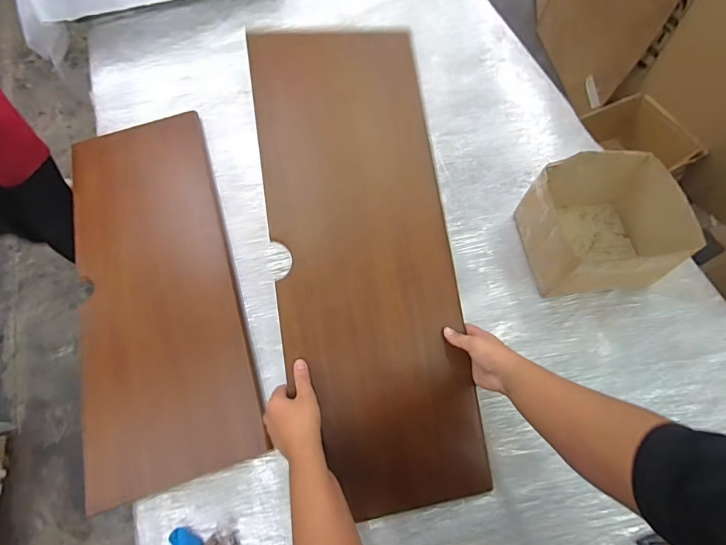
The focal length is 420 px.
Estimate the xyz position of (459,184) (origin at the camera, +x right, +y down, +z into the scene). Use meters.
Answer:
(0.216, -0.197, 0.938)

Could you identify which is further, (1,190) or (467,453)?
(1,190)

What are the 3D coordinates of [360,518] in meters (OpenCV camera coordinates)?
(-0.004, 0.381, 0.650)

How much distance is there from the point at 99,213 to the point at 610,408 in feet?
3.581

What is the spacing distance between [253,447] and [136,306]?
395 millimetres

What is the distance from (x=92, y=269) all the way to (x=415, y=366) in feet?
2.463

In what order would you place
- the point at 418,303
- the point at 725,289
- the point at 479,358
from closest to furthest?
the point at 479,358 < the point at 418,303 < the point at 725,289

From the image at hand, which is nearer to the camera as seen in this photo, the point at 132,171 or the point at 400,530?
the point at 400,530

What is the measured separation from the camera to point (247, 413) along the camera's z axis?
0.781 m

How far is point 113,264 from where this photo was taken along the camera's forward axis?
0.942 meters

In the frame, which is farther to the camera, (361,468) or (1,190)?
(1,190)

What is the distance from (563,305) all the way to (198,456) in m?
0.781

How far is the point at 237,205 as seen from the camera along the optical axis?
3.541 ft

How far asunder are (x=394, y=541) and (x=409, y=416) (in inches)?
8.39

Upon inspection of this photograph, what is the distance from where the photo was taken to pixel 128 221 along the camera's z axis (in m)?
0.989

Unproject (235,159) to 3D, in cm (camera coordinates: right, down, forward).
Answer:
(-36.2, -32.2, 119.1)

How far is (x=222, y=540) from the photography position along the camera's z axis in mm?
699

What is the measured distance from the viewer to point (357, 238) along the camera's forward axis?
72.6 cm

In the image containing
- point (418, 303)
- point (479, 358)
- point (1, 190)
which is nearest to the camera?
point (479, 358)

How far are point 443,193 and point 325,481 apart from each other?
0.636 meters

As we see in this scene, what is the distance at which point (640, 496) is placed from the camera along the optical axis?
406 mm

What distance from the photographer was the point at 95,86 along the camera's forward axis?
1.262m

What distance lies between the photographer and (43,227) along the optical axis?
4.257ft
